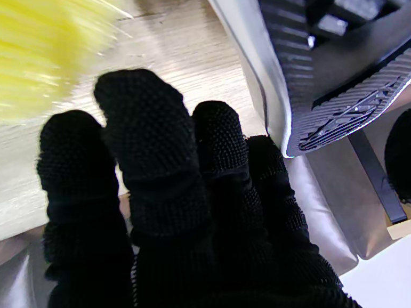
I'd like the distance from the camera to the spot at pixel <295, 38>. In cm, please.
5.9cm
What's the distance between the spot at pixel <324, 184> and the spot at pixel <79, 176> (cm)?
41.6cm
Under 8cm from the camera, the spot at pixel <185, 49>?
No
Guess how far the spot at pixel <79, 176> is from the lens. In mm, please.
89mm
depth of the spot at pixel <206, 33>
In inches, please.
5.3in
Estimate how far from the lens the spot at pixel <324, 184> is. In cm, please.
43.8cm
